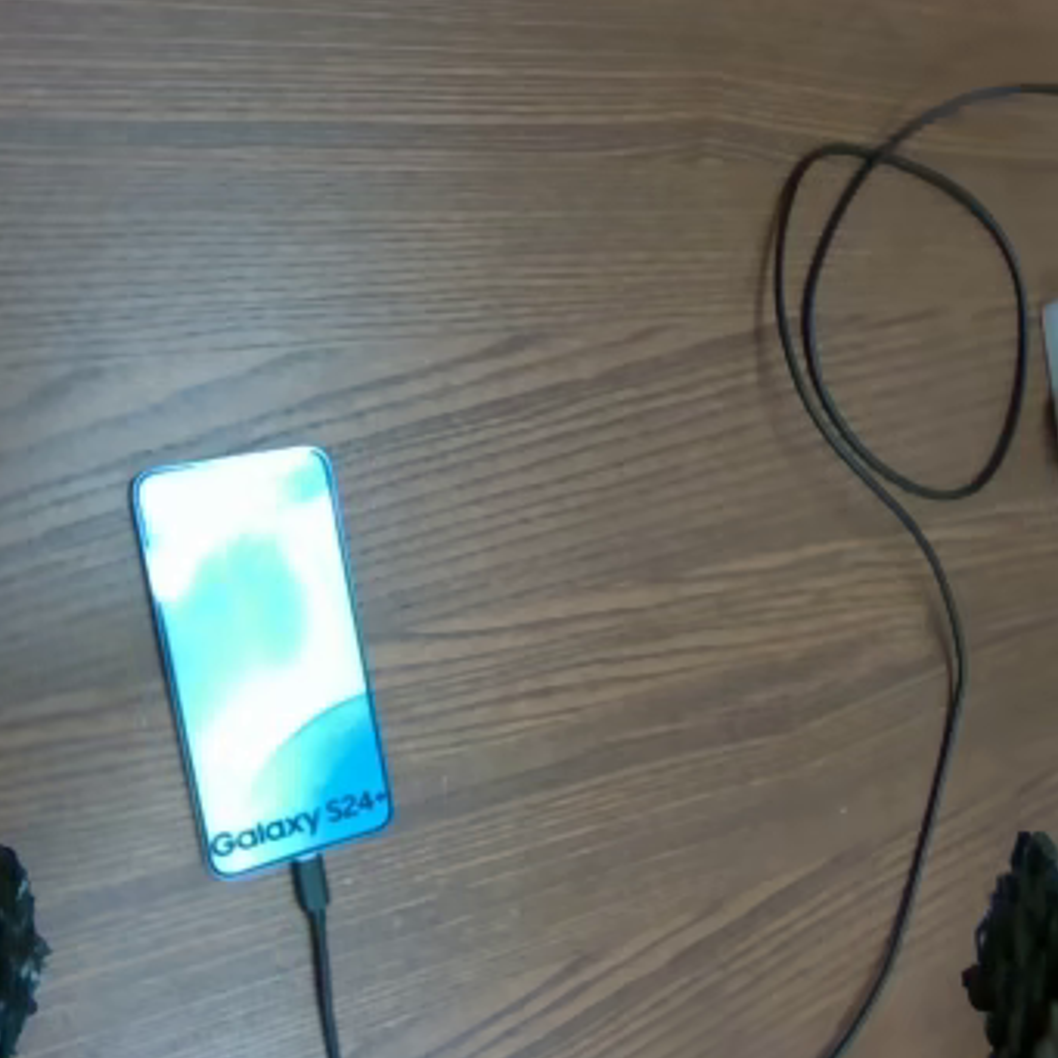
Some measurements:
- Which half of the photo should I crop off to remove the phone, right or left? Answer in JSON.
- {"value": "left"}
- If the robot grabbed at the view's centre and missed the phone, which way should the next attempt move, left or right? Answer in JSON.
- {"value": "left"}
